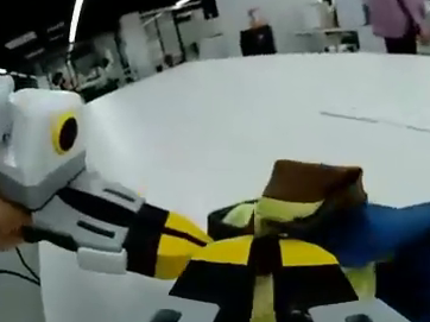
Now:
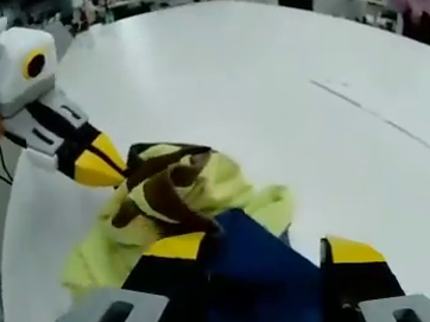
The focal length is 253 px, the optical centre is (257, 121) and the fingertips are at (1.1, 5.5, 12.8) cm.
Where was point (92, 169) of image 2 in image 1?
[179, 255]
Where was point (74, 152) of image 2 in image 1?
[148, 241]
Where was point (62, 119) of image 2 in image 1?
[112, 204]
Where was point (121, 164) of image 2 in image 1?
[206, 238]
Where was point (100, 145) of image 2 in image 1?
[176, 225]
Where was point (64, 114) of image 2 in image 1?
[112, 199]
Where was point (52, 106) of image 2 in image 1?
[92, 191]
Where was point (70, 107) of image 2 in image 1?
[115, 189]
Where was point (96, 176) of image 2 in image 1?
[182, 263]
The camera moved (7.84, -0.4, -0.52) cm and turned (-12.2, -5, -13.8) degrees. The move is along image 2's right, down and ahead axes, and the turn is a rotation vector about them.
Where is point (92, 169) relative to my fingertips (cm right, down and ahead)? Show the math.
Match in image 1: (179, 255)
Lens distortion: too large to triangulate
Depth ≈ 17.4 cm
Right of the camera ≈ -13.8 cm
Down from the camera ≈ 4.0 cm
Offset = (right, down, depth) - fingertips = (-13.8, 4.0, 17.4) - (1.1, 5.5, 12.8) = (-14.9, -1.5, 4.6) cm
Would closing now pinch that exact spot? no
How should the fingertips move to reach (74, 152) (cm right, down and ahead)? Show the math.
Match in image 1: (148, 241)
Lens distortion: too large to triangulate
Depth ≈ 17.3 cm
Right of the camera ≈ -15.7 cm
Down from the camera ≈ 2.7 cm
Offset = (right, down, depth) - fingertips = (-15.7, 2.7, 17.3) - (1.1, 5.5, 12.8) = (-16.8, -2.8, 4.5) cm
Would closing now pinch that exact spot? no
